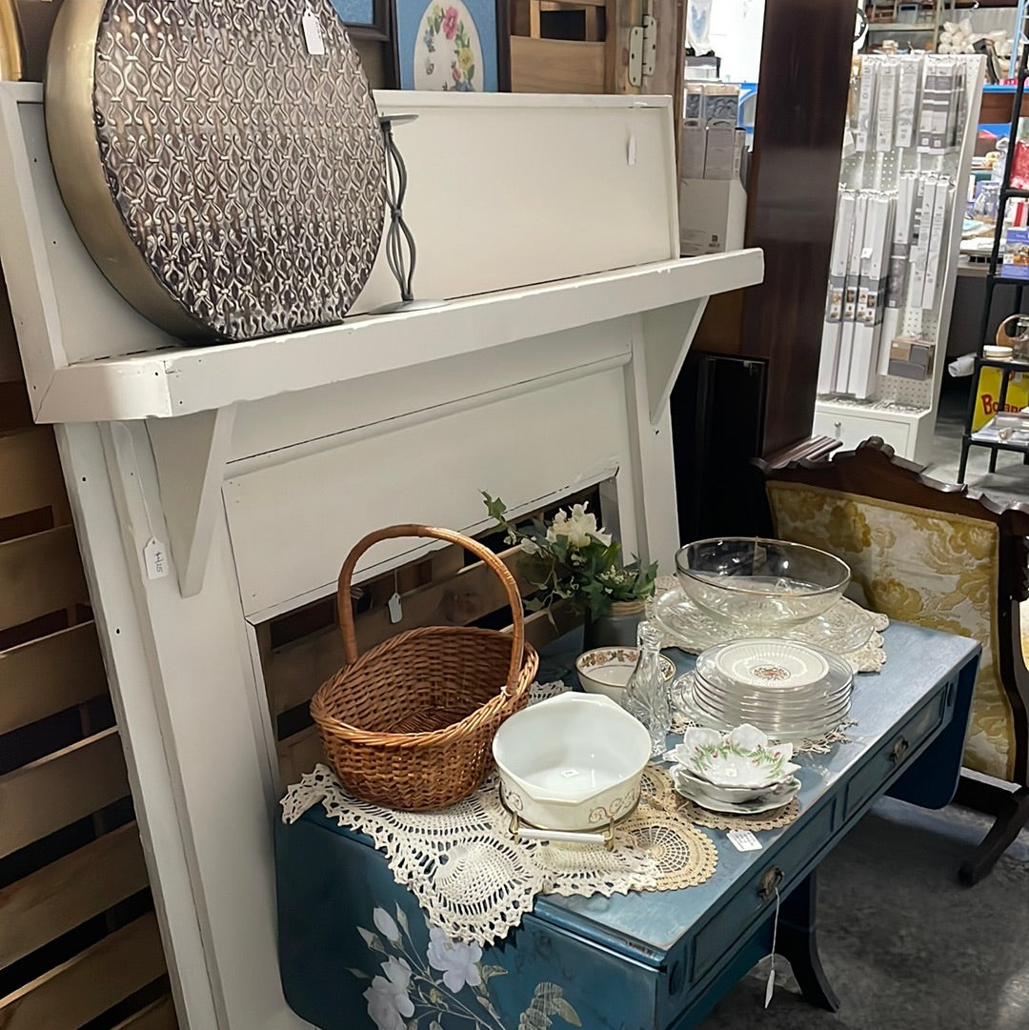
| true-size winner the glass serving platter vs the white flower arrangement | the glass serving platter |
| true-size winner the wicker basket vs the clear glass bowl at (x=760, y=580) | the wicker basket |
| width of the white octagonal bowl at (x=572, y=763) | 0.6 ft |
